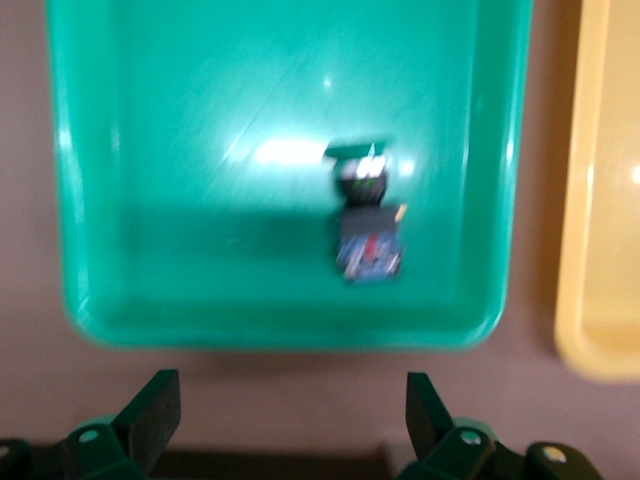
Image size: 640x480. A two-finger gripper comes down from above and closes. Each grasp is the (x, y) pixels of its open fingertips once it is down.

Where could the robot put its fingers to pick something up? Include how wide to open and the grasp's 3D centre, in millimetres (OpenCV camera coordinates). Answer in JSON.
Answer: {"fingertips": [[316, 214], [414, 209]], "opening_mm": 60, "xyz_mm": [26, -18, 234]}

